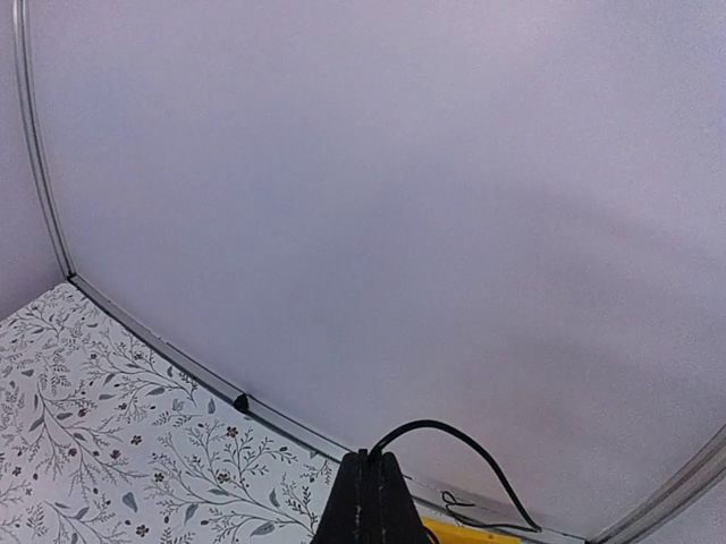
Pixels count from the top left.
<question>Estimate depth: the spot at (657, 329). No need to be exact.</question>
<answer>0.24 metres</answer>
<question>Along the viewing direction, how far away is the spot at (94, 238)? No need to be exact.</question>
<answer>0.62 metres</answer>
<question>How much extra distance from the camera does the spot at (404, 213) have compared with the spot at (681, 100)? No need to be exact.</question>
<answer>0.13 metres</answer>
<question>What's the spatial distance between the spot at (681, 100) and the spot at (509, 256)? No need to be exact.</question>
<answer>0.17 metres</answer>
<question>The spot at (356, 120) closer than 0.1 metres to the lens? Answer yes or no.</question>
<answer>no</answer>
